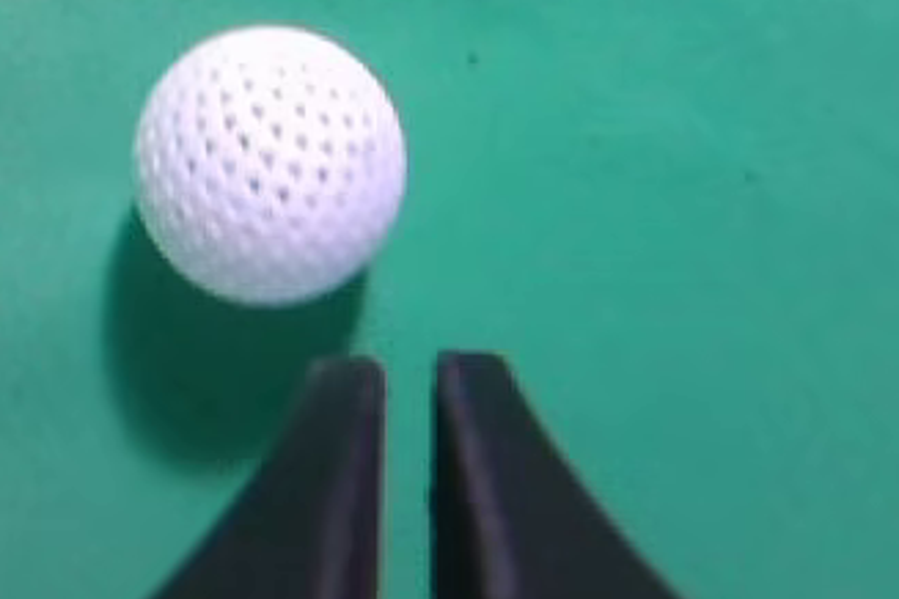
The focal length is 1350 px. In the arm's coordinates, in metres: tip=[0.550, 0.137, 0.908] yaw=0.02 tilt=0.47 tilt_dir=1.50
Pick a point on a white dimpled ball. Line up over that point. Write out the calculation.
White dimpled ball: at (268, 136)
Going straight down, the gripper lands at: (379, 357)
Gap right in the image: about -0.017 m
Gap up in the image: about 0.033 m
Image right, in the arm's axes = (cos(yaw), sin(yaw)) = (cos(0.02), sin(0.02)) = (1.000, 0.020)
Image up, in the arm's axes = (-sin(yaw), cos(yaw)) = (-0.020, 1.000)
Move = gap right * image right + gap up * image up = -0.017 * (1.000, 0.020) + 0.033 * (-0.020, 1.000) = (-0.018, 0.033) m
New position = tip + move = (0.550, 0.137) + (-0.018, 0.033) = (0.532, 0.170) m
Distance to move = sqrt((-0.018)^2 + 0.033^2) = 0.038 m
Lined up before the move (within 0.02 m)? 0.038 >= 0.02, so no
